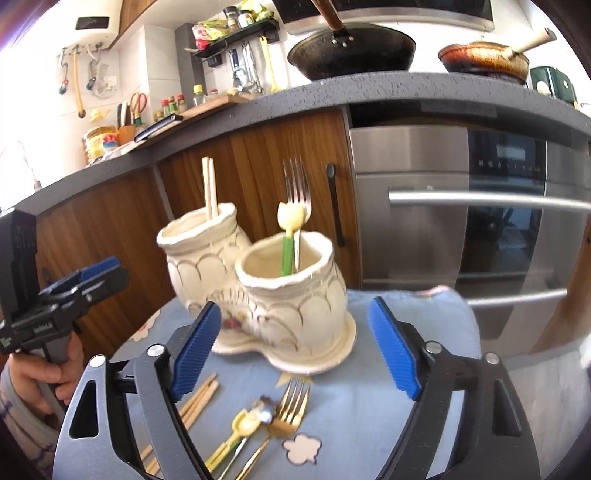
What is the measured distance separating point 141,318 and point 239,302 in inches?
18.01

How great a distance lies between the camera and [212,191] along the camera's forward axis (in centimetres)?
23.0

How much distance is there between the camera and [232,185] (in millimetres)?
447

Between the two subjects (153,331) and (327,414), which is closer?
(327,414)

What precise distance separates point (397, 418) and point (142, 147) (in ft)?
2.09

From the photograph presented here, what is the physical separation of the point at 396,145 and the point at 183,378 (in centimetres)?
37.7

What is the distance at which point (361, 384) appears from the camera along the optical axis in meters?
0.18

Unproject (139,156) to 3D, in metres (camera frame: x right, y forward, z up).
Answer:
(-0.372, 0.418, 0.208)

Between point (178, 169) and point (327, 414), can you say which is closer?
point (327, 414)

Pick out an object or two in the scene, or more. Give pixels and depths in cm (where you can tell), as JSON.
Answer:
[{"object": "steel fork", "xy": [297, 185]}, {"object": "yellow-green spoon", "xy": [292, 218], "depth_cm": 20.5}, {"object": "gold fork", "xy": [292, 403], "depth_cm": 17.2}, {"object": "steel oven", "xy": [462, 207]}, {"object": "dark counter", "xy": [369, 92], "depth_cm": 26.2}, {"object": "cream twin-pot utensil holder", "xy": [307, 307], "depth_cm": 15.9}]

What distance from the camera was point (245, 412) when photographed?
16.3cm

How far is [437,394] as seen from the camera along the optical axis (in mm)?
48

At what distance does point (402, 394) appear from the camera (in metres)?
0.15

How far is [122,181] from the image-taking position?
40.8 cm

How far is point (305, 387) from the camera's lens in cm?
18.6

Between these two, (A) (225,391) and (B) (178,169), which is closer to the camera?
(A) (225,391)

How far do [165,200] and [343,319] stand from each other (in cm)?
55.2

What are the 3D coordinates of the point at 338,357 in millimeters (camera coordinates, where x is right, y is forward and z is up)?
(40, 189, -104)
